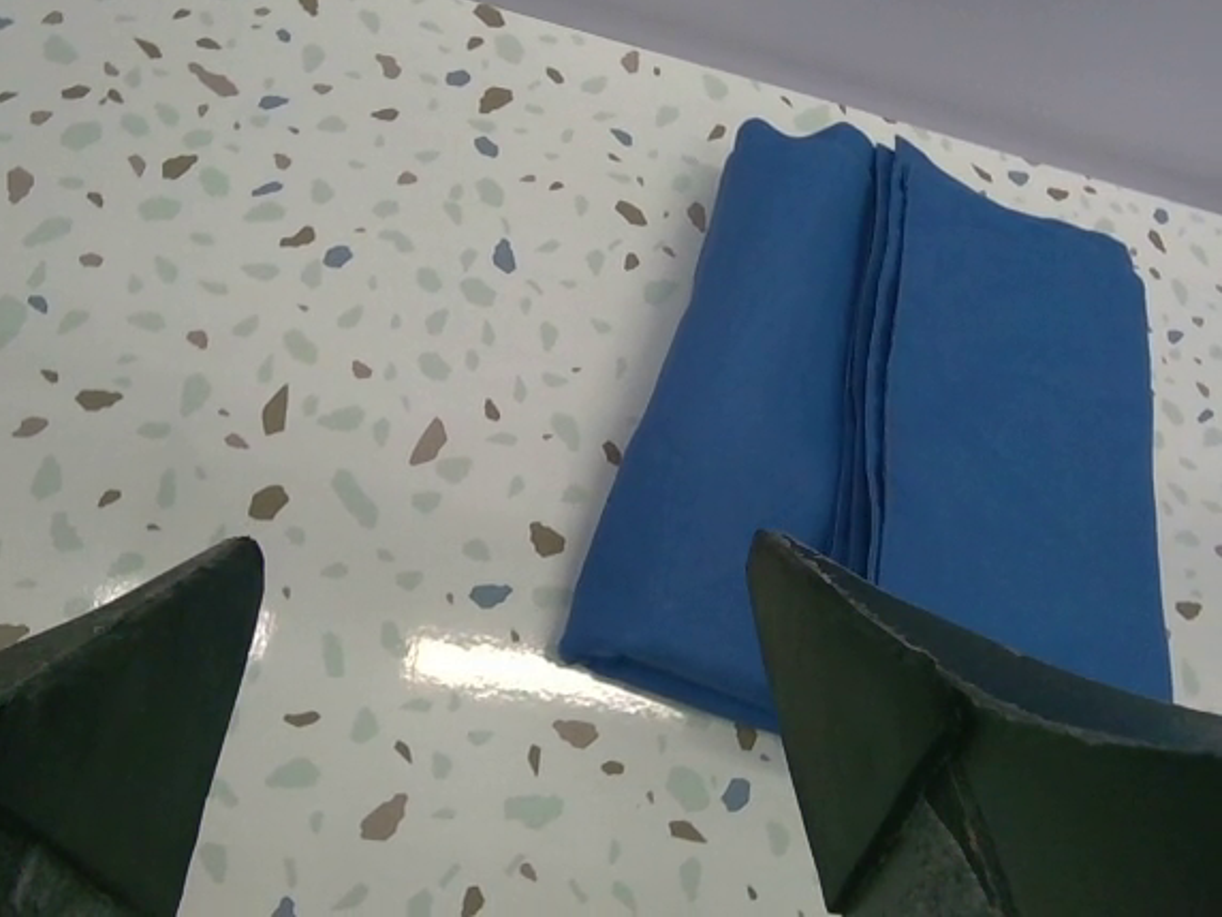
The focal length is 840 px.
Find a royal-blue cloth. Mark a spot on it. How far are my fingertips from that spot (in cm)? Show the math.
Where the fingertips would meet: pixel (506, 548), depth: about 14.8 cm
Royal-blue cloth: pixel (906, 377), depth: about 39.1 cm
Forward = object depth - fingertip depth = 39.1 - 14.8 = 24.3 cm
Right of the fingertips: about 17.5 cm
Down from the fingertips: about -4.0 cm
Distance = sqrt(forward^2 + right^2 + down^2) = sqrt(24.3^2 + 17.5^2 + (-4.0)^2) = 30.2 cm
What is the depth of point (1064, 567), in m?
0.39
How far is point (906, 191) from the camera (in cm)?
42.7
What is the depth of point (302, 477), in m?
0.39
